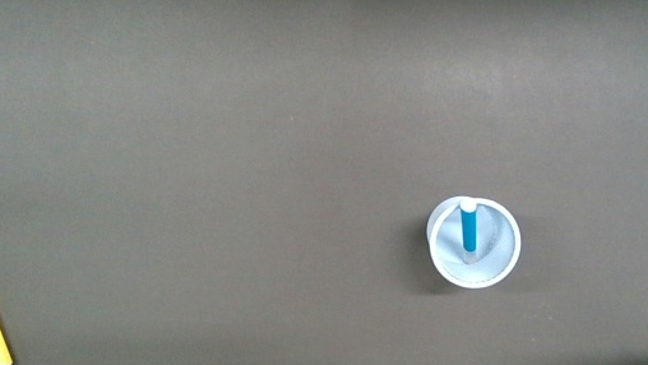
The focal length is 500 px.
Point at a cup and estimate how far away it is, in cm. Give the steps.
Pixel: (500, 255)
Edges: (473, 198), (473, 289)
Apparent size = 289 − 198 = 91 px
Actual size ≈ 9.5 cm
Depth = focal length × actual size / apparent size = 500 × 9.5 / 91 = 52.2 cm
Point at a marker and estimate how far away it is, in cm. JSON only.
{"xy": [467, 231], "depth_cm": 51.7}
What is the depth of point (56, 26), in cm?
55.4
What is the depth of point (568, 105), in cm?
57.5
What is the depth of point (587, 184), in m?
0.585
